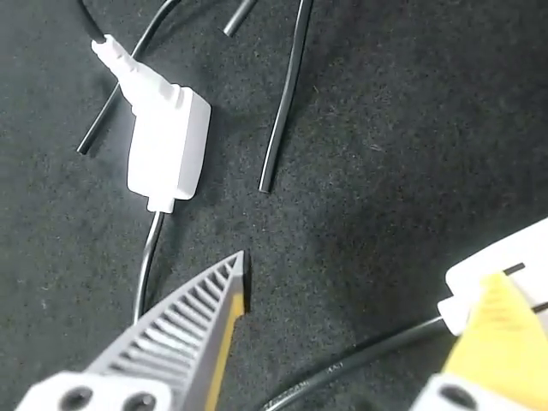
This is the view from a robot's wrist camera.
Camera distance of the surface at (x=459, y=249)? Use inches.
Estimated at 5.7in.

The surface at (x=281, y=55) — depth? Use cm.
I'd estimate 18.0cm.

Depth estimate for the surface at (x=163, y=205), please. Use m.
Roughly 0.191m from the viewpoint.

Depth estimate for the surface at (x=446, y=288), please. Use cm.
Its depth is about 14.3cm.

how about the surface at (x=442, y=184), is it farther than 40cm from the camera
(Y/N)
N

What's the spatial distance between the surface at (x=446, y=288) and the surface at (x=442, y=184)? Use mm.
38mm or so.

